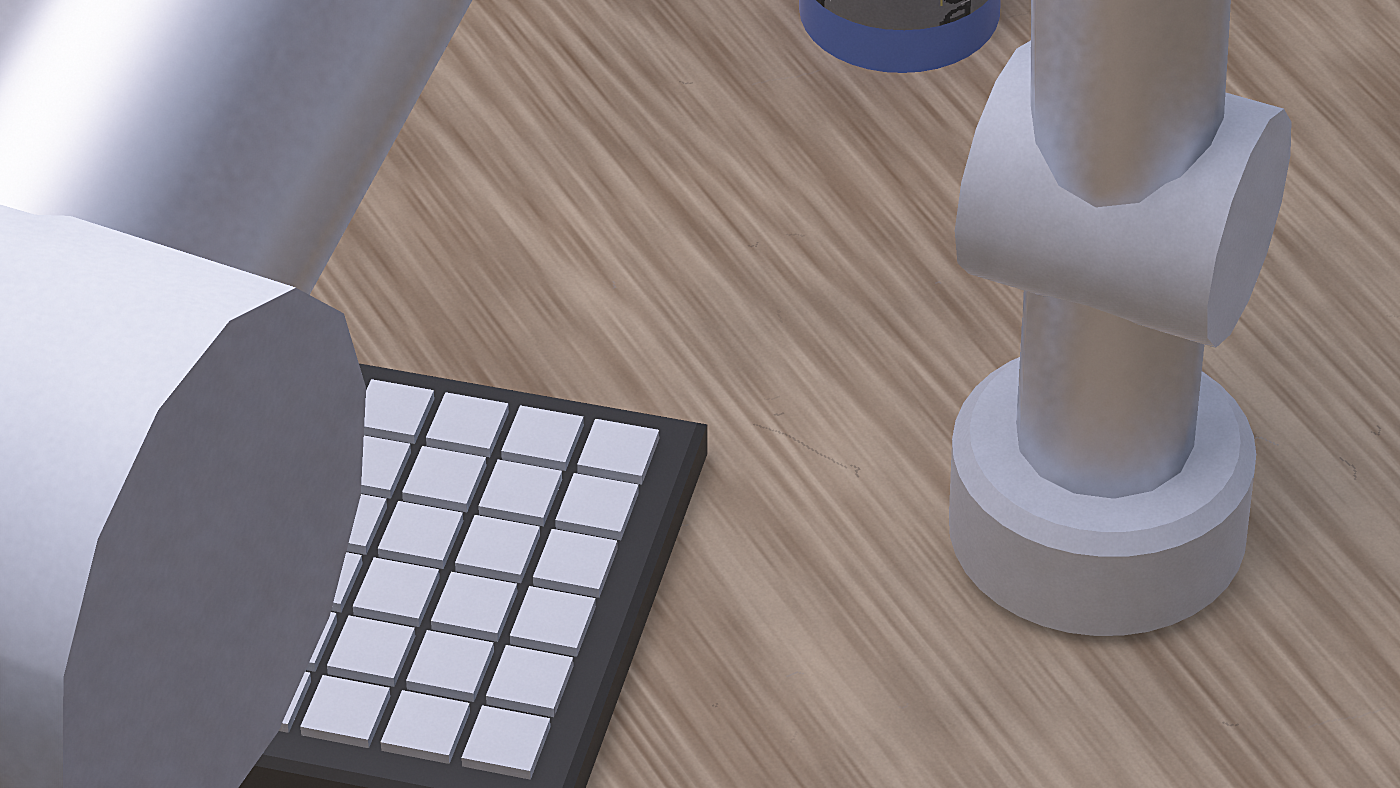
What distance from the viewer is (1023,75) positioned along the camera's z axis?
0.904m

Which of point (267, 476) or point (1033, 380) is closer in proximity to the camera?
point (267, 476)

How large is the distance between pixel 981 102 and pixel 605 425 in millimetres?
171

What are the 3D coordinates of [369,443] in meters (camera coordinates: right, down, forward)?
(-0.080, 0.012, 0.996)

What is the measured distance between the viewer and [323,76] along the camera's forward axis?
15.55 inches

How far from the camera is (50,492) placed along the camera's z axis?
346 millimetres

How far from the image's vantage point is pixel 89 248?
366 mm

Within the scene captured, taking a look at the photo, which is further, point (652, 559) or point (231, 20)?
point (652, 559)

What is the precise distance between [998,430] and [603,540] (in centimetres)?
9.6

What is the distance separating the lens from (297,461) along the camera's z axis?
0.377 m

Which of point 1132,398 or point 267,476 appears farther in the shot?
point 1132,398

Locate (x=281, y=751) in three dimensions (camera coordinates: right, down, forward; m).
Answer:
(-0.094, 0.081, 0.930)

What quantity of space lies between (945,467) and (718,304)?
0.266 feet

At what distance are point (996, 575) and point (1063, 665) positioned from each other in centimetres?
2.6

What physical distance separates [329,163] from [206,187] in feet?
0.059

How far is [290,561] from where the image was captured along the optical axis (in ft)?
1.256

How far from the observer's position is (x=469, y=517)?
0.982 m

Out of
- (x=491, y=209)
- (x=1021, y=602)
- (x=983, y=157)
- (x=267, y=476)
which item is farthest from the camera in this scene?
(x=491, y=209)

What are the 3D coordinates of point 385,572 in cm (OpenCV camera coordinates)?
(-7.4, 4.2, 96.5)

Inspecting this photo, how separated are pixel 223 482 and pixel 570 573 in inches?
23.69

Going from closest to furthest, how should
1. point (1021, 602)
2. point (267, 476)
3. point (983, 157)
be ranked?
point (267, 476), point (983, 157), point (1021, 602)

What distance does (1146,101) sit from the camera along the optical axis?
86.5cm

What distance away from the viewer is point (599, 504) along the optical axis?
38.59 inches
